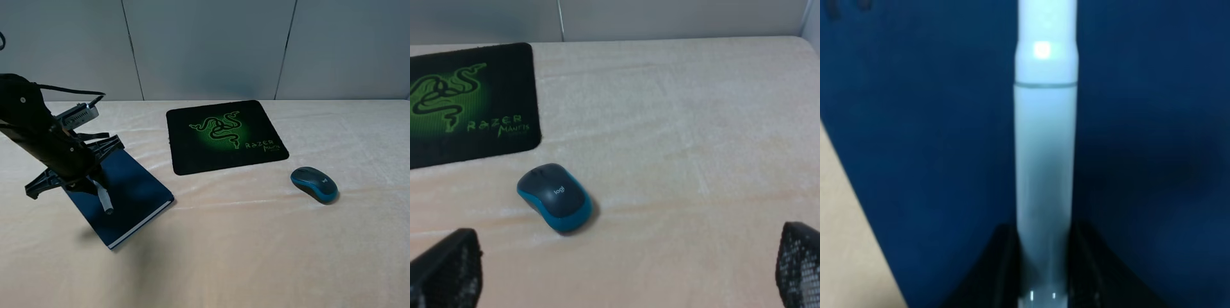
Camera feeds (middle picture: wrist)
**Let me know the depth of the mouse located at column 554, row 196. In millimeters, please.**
395mm

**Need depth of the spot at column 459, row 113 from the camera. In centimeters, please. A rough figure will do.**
54cm

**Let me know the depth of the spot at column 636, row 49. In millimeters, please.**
639mm

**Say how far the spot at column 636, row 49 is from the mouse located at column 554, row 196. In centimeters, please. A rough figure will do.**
34cm

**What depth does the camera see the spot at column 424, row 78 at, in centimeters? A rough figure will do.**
60cm

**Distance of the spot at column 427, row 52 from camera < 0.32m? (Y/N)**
N

